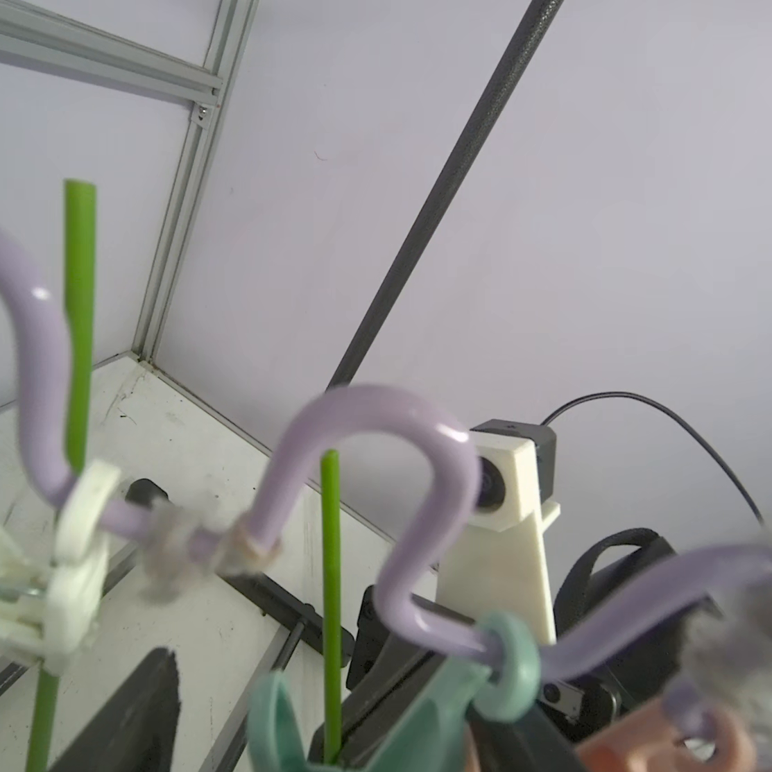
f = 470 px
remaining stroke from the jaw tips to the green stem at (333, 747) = 0.014 m.
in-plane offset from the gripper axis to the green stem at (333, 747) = Right by 0.002 m / down by 0.050 m.
